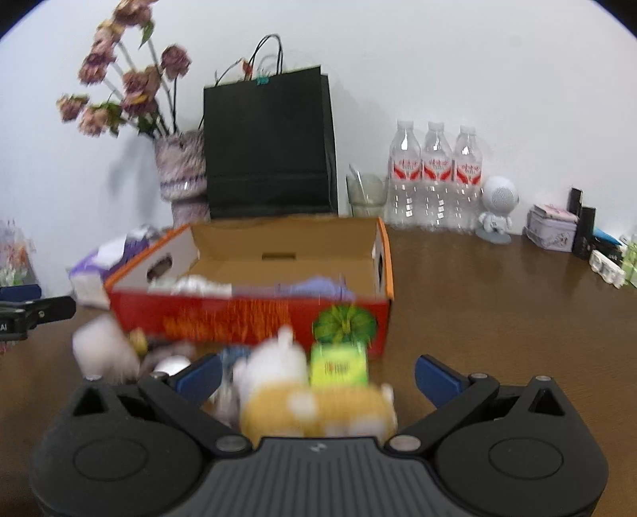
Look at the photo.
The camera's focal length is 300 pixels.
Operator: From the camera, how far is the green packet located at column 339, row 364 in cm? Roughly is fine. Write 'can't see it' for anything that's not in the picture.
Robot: 25
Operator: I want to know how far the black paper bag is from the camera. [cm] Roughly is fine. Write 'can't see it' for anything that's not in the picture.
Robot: 50
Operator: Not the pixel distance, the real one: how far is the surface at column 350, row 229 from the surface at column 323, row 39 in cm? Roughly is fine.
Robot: 43
